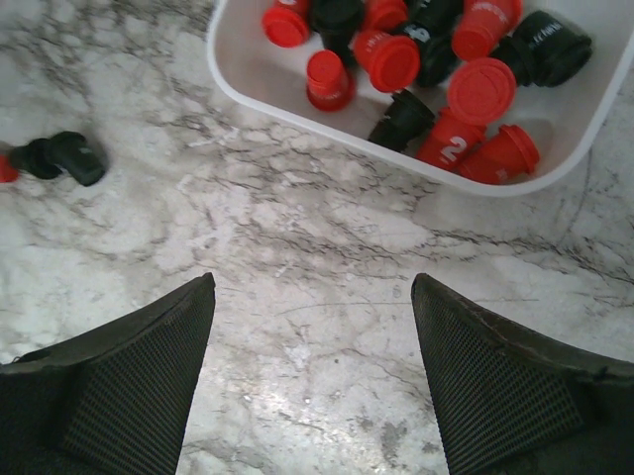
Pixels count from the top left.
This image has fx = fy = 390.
- If the arm reached for the image centre instead of the black coffee capsule near column 562, row 49, which way would it need to shift to reach the black coffee capsule near column 562, row 49, right or left?
= right
- Once the photo is flipped top to bottom, which side of the frame holds the black coffee capsule near column 562, row 49, right or left?
= right
